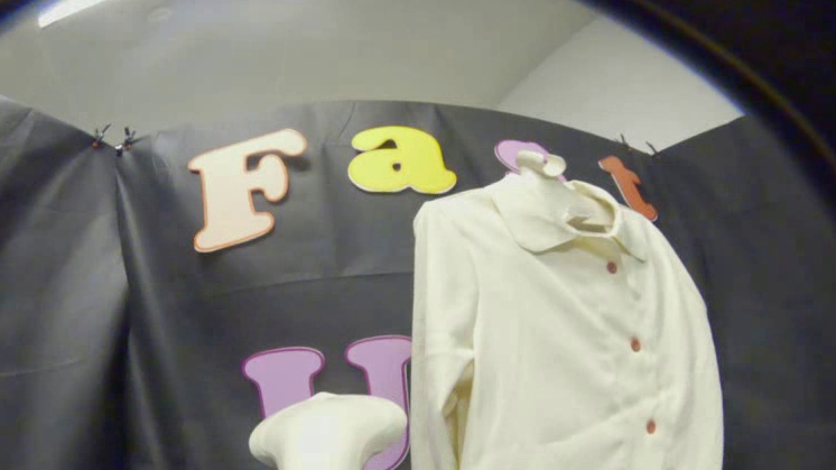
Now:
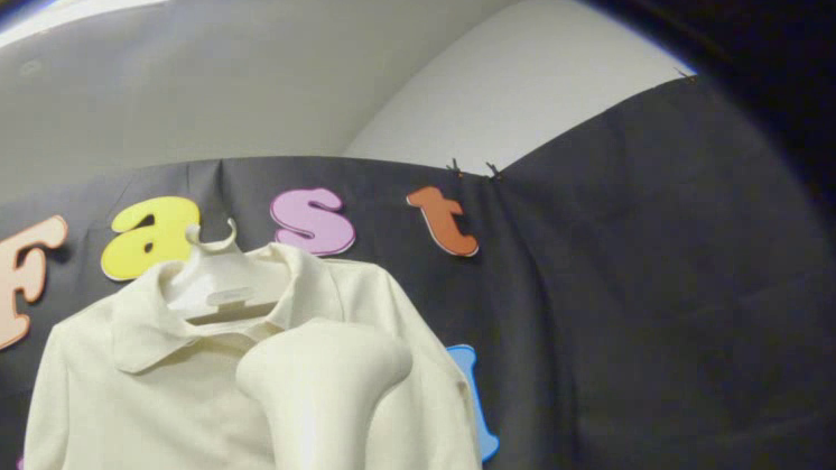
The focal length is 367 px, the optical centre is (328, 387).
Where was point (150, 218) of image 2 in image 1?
[391, 142]
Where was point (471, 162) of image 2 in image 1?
[634, 139]
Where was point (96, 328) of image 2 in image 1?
[483, 211]
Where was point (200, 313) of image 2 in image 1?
[568, 218]
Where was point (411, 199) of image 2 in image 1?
[603, 163]
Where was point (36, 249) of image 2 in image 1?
[271, 156]
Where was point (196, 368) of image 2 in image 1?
[575, 259]
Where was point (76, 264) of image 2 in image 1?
[317, 174]
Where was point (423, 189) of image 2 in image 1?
[608, 156]
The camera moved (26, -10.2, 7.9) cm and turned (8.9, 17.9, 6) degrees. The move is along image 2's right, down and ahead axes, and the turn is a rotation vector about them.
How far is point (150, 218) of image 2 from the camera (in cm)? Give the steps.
In image 1: (391, 142)
Lens distortion: too large to triangulate
Depth by eye ≈ 70.5 cm
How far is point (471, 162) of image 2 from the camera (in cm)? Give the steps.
In image 1: (634, 139)
Lens distortion: too large to triangulate
Depth by eye ≈ 128.7 cm
